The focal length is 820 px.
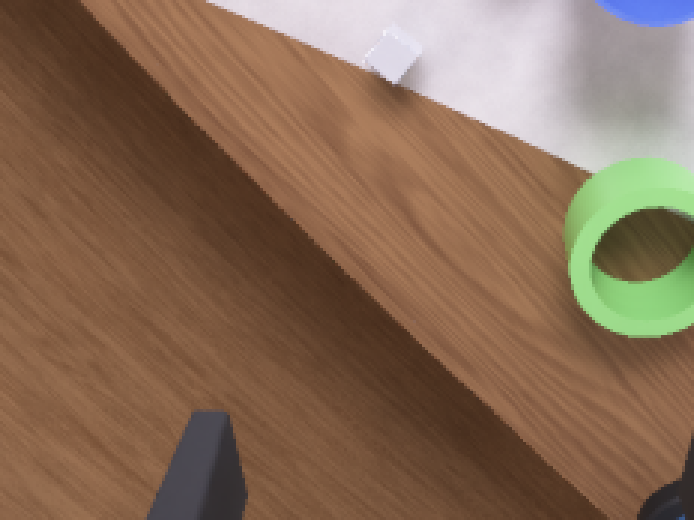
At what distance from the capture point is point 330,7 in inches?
18.24

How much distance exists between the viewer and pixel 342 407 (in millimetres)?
877

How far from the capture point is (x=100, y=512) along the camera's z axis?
1.841 ft

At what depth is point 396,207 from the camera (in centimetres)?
51.7

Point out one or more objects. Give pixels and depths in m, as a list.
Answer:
- cube (393,55): 0.448 m

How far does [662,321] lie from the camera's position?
47.0cm

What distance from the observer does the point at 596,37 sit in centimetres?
44.5

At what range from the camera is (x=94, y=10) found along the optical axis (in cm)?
48.8
